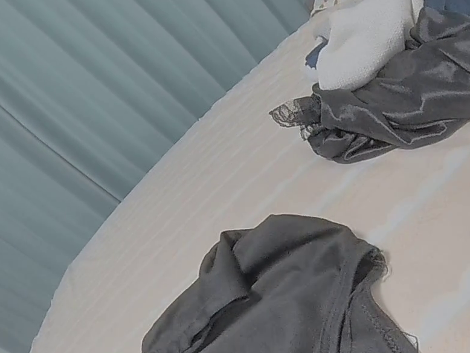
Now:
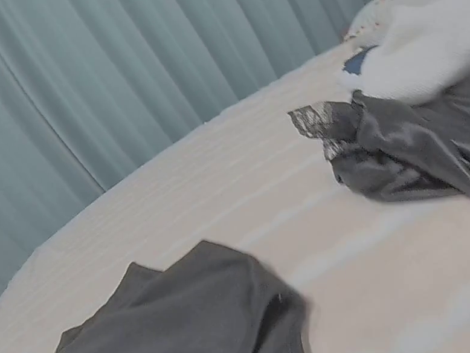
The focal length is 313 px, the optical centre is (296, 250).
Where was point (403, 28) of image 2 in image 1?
[340, 30]
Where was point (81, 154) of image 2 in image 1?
[90, 172]
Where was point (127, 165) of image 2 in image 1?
[135, 173]
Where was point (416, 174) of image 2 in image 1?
[365, 139]
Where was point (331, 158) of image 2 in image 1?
[307, 138]
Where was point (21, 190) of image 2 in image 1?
[41, 218]
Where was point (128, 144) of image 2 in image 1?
[132, 153]
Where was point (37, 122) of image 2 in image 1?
[42, 152]
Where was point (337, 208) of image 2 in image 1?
[316, 173]
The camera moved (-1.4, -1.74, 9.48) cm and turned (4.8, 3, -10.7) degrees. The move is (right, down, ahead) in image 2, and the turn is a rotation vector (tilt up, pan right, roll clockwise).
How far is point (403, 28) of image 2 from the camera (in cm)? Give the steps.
Same point in image 1: (340, 30)
Lens distortion: too large to triangulate
Estimated depth ≈ 20.2 cm
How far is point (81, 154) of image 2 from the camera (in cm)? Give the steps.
Same point in image 1: (90, 172)
Lens distortion: too large to triangulate
Estimated depth ≈ 128.7 cm
